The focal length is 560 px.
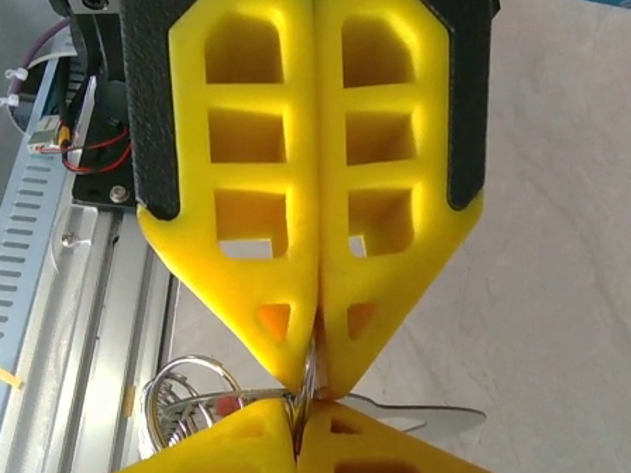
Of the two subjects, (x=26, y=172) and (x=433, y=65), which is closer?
(x=433, y=65)

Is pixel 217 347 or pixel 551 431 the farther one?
pixel 551 431

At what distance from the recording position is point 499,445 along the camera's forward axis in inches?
15.84

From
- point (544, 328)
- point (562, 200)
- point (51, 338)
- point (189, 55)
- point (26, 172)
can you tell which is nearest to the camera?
point (189, 55)

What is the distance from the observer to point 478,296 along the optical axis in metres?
0.453

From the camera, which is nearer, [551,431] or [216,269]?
[216,269]

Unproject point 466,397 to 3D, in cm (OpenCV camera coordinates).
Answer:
(11.1, 11.8, 41.3)

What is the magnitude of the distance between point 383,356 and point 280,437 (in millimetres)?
344

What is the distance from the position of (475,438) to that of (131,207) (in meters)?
0.300

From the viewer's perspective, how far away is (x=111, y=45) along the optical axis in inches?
12.66

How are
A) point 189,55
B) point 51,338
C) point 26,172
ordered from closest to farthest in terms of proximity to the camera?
point 189,55, point 51,338, point 26,172

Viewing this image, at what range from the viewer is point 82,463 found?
13.20 inches

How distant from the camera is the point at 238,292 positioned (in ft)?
0.260

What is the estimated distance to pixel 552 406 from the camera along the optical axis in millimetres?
425

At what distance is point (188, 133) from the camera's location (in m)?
0.075

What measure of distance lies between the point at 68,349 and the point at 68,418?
45mm

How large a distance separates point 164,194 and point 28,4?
512 mm

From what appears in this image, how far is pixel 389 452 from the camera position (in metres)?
0.073

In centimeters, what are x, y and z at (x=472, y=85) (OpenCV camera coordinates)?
(2.3, -2.2, 8.2)

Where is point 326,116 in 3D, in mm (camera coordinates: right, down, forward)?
(1, -17, 78)

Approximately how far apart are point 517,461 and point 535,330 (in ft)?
0.340

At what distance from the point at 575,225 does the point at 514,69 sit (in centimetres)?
18.4

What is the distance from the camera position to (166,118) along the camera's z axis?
74mm
